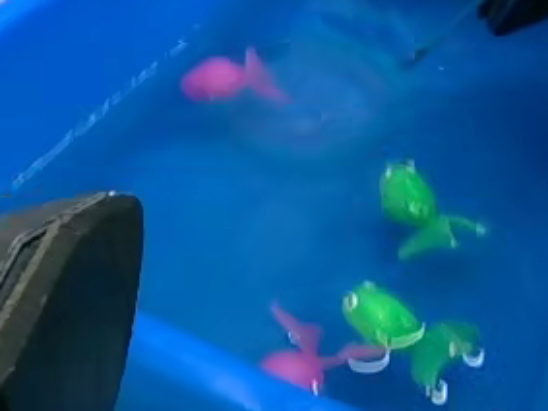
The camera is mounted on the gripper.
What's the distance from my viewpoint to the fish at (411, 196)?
~24.7 cm
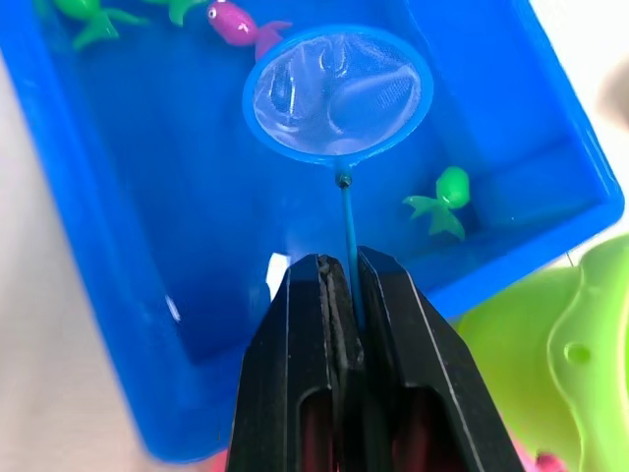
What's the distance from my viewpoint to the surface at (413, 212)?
~19.8 cm
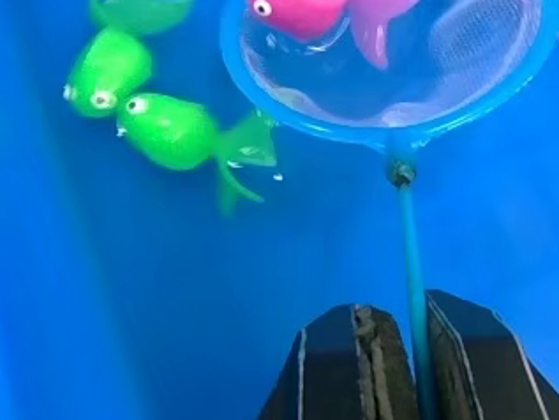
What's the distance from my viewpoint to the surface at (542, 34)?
~14.2 cm
